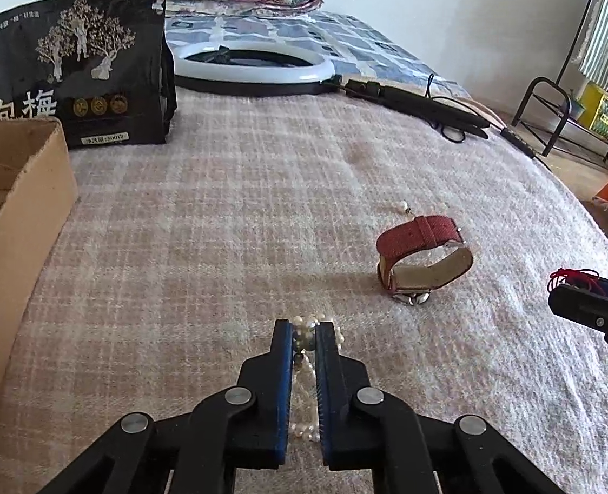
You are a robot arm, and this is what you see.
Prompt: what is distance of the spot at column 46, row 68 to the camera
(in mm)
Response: 193 mm

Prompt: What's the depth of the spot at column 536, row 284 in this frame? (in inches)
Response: 9 in

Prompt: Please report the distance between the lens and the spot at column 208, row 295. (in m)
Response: 0.18 m

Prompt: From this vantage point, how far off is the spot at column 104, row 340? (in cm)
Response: 15 cm

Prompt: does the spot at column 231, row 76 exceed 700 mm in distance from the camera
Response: no

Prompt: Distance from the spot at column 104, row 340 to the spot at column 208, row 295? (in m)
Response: 0.06 m

